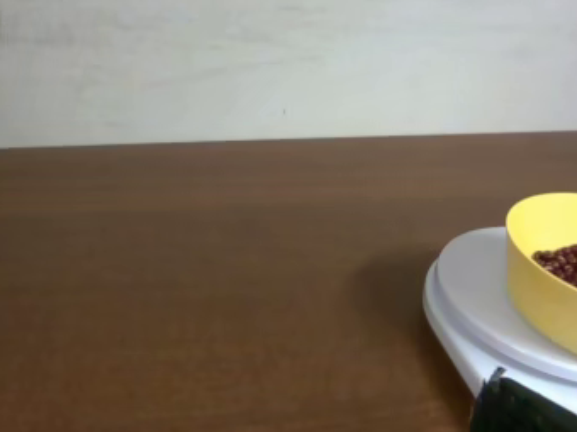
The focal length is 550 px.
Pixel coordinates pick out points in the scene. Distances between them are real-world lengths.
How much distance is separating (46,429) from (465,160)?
0.494 metres

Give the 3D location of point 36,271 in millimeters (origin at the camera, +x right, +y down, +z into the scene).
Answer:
(-188, 42, 393)

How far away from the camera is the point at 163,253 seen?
42.8 centimetres

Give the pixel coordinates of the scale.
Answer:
(467, 305)

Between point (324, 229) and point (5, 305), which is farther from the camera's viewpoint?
point (324, 229)

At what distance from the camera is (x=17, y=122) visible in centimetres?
56.2

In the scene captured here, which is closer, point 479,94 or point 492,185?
point 492,185

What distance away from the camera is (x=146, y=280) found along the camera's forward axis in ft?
1.300

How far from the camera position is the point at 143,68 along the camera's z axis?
563 mm

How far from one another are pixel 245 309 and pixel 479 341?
0.481 ft

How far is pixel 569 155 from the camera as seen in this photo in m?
0.647

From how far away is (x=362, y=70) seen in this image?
0.615 metres

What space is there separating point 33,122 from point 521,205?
477mm

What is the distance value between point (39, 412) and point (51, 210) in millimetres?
225

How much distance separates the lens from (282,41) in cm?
58.0

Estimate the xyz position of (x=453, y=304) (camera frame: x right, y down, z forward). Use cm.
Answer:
(9.7, 5.2, 34.0)

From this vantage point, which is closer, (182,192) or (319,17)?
(182,192)

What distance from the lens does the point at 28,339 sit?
1.094ft
